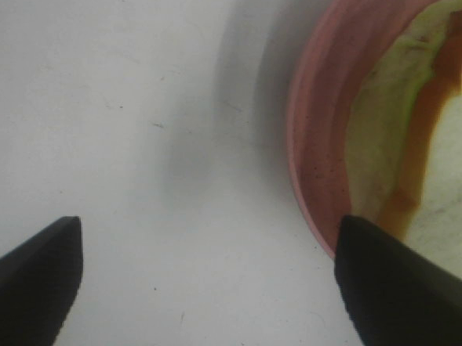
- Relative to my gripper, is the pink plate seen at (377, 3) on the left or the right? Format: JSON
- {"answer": "right"}
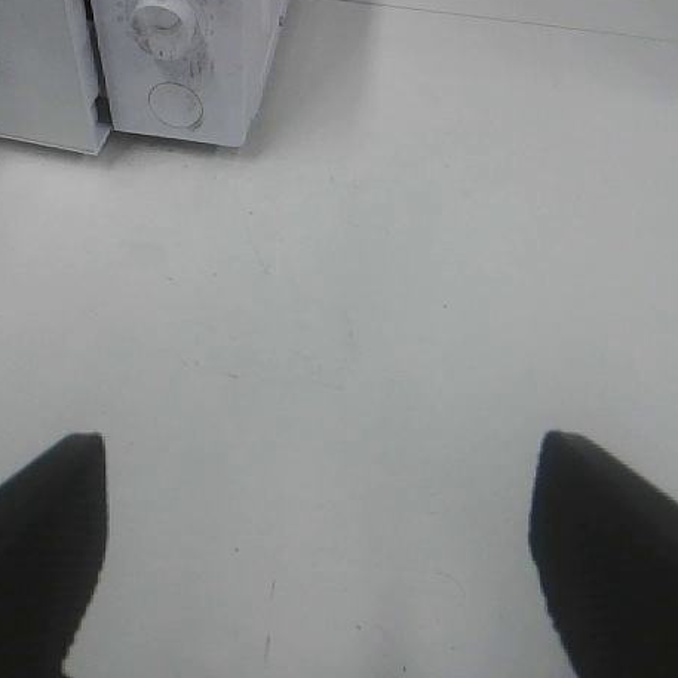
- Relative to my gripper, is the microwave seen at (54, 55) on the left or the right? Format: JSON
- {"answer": "left"}
